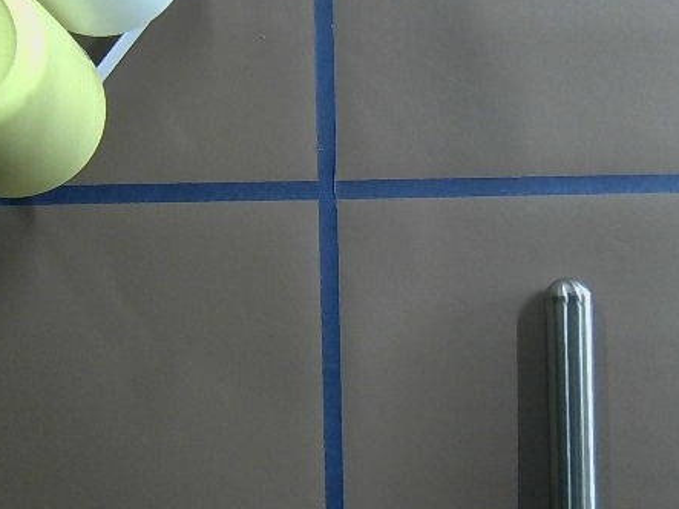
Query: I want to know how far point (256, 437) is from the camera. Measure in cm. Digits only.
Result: 37.6
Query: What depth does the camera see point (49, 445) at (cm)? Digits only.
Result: 37.4
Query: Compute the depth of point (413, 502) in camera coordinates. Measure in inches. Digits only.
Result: 14.9
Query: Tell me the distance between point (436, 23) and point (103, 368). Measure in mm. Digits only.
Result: 249
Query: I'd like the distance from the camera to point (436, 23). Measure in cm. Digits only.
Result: 37.2
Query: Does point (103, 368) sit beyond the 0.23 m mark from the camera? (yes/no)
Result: yes
